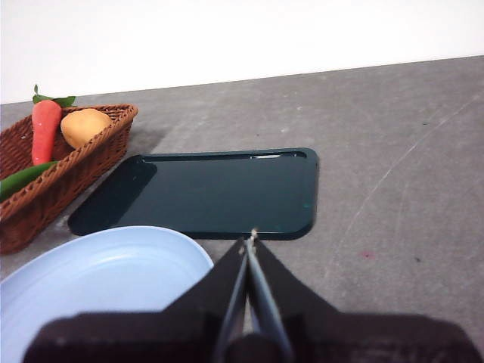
the plate @ (134, 268) z-depth (cm) ... 31.3
TCP lateral offset to the plate @ (134, 268) (cm; positive means left) ... +10.4
sideways offset of the wicker basket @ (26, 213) from fingertips (cm; count left as positive) ... +22.1
the wicker basket forward distance from tips along the gripper's pointing direction (cm) ... 20.1
